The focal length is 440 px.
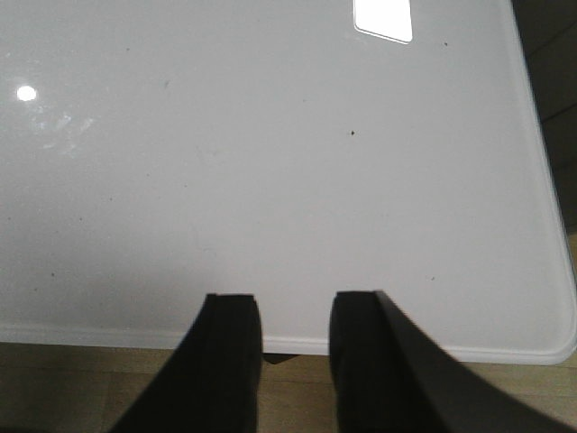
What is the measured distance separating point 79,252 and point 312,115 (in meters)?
0.198

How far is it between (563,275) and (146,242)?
34.1cm

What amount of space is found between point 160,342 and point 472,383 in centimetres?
22.4

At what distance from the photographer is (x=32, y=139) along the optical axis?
28.2cm

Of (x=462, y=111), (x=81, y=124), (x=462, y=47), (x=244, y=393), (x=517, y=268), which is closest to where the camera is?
(x=244, y=393)

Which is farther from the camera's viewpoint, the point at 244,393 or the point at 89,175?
the point at 89,175

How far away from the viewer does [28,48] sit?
0.303m

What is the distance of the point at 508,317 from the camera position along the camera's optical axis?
348 mm

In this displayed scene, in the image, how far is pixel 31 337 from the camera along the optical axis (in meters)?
0.245

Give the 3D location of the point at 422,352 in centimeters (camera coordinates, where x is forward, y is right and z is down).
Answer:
(8.0, 2.5, 2.6)

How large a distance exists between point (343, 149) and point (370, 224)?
0.212ft

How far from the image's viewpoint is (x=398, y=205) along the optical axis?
35.3 centimetres

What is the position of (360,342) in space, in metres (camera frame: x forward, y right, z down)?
(0.090, 0.015, 0.027)

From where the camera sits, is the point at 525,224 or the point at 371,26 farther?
the point at 371,26

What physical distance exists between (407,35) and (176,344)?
13.64 inches

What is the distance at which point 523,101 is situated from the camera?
0.447 meters

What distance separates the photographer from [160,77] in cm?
32.7

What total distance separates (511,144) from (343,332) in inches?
15.44

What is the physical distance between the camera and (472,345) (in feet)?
1.081

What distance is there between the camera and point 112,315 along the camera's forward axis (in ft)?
0.854

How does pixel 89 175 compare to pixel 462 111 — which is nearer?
pixel 89 175

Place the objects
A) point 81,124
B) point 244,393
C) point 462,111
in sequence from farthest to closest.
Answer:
point 462,111 → point 81,124 → point 244,393

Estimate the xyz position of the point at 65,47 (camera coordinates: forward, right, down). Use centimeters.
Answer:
(31.2, -15.3, -11.0)
